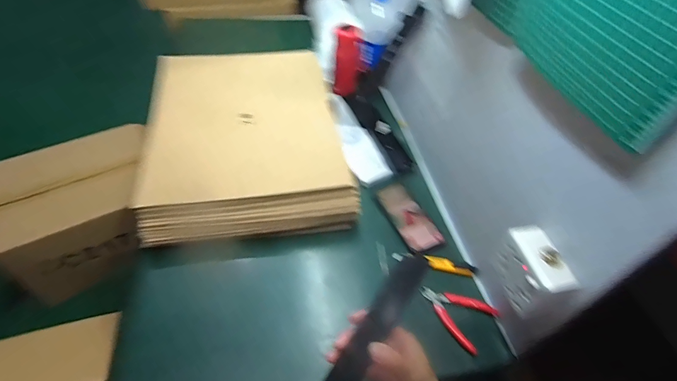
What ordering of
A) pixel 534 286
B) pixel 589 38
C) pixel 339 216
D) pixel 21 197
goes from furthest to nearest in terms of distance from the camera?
pixel 21 197 → pixel 339 216 → pixel 534 286 → pixel 589 38

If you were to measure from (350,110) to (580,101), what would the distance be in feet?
1.693

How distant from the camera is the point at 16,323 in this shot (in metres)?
1.115

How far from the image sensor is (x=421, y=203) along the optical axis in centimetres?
75.6

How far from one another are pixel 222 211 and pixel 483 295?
0.476m

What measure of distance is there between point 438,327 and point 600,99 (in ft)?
1.350

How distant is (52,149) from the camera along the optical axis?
1.274m

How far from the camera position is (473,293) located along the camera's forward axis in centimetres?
63.9

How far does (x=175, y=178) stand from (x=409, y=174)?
48.8cm

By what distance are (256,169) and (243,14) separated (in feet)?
2.965

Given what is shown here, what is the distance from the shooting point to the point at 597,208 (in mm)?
414

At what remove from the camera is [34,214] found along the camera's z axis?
1.191m

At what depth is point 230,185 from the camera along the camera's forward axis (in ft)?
2.365

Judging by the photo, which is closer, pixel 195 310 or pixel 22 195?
pixel 195 310

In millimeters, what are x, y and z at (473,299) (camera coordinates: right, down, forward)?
(228, 185, 620)

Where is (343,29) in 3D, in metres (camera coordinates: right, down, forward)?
(0.013, -0.396, 0.898)

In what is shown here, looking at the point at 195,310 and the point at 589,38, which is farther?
the point at 195,310

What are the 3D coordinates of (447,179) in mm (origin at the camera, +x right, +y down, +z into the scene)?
(228, -23, 767)

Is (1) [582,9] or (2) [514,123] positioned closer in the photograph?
(1) [582,9]

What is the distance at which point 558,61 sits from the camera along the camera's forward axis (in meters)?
0.397

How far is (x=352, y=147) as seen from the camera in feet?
2.701

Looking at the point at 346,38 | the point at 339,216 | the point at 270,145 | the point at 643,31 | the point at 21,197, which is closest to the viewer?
the point at 643,31

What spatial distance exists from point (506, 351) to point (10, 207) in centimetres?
142.7
